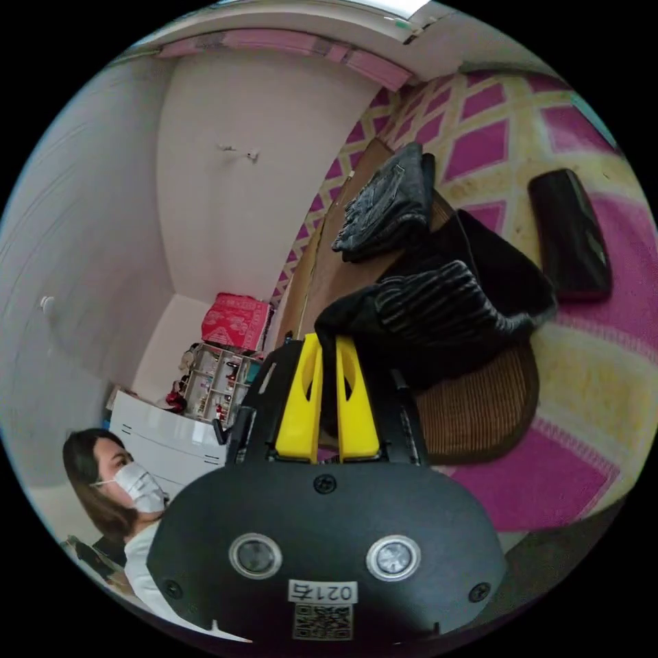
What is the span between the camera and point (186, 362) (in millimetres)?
2923

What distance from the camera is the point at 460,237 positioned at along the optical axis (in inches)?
9.91

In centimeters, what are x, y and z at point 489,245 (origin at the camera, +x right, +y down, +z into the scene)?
(23.3, -13.2, 20.9)

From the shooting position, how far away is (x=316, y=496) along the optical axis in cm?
4.1

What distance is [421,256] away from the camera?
34.6cm

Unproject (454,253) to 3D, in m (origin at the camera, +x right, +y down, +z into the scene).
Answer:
(0.202, -0.135, 0.264)

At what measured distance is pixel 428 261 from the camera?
32.6cm

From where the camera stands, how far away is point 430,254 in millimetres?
322

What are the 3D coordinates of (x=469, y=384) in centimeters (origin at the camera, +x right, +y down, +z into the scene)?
(18.8, 6.7, 21.8)

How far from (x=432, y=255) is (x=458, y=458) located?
1.104ft

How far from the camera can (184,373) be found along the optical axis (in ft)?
9.474

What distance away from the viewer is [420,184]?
32.1 cm

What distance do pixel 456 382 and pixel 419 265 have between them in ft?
0.770

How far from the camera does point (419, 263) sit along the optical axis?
1.138 feet
